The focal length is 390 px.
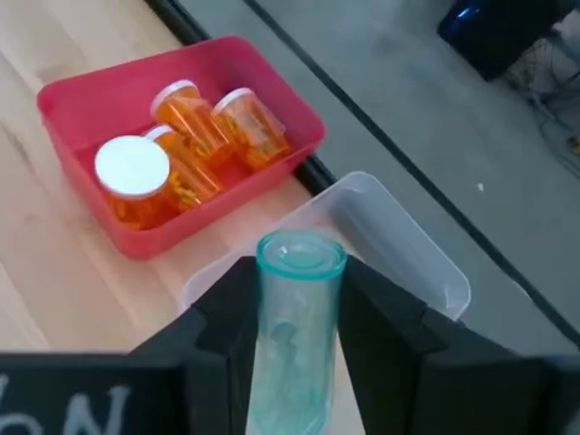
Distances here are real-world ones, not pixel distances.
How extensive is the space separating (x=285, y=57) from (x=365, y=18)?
805 mm

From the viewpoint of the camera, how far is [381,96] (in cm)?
211.6

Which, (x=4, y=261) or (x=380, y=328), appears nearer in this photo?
(x=380, y=328)

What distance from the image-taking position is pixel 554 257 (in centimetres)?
197.2

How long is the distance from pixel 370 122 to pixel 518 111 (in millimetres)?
1225

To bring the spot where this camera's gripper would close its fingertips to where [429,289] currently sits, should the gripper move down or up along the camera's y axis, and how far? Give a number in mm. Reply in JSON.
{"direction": "down", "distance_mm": 37}

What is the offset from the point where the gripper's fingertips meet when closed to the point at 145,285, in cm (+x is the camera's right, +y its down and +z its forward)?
(-10.4, 3.0, 16.4)

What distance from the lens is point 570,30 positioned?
8.929 ft

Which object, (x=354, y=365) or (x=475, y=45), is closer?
(x=354, y=365)

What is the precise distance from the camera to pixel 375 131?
1.95 meters

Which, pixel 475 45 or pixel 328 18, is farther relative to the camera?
pixel 475 45

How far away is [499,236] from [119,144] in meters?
1.98

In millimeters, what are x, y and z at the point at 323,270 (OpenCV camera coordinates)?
(8, 13, 96)

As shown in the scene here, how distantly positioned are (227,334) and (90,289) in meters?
0.23

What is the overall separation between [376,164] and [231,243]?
1.60 m

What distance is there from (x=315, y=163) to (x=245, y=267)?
0.875 ft

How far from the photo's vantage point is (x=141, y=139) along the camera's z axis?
25.5cm

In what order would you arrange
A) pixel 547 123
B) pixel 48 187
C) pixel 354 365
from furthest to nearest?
pixel 547 123
pixel 48 187
pixel 354 365

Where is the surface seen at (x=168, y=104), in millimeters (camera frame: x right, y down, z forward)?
(-98, -91, 309)

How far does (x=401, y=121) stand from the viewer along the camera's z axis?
2070 mm

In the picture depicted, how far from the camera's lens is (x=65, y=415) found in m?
0.03

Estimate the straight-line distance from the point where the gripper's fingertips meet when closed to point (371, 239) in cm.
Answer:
23.6

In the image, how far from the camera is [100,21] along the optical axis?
1.255 feet

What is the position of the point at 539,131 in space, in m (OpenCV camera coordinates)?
(1.532, -0.534, 2.556)

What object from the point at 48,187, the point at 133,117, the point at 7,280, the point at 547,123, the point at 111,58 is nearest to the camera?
the point at 7,280

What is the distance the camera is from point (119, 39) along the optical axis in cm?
38.0

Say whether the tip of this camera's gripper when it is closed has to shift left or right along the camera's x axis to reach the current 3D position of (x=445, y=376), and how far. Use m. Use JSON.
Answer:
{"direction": "right", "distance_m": 0.022}
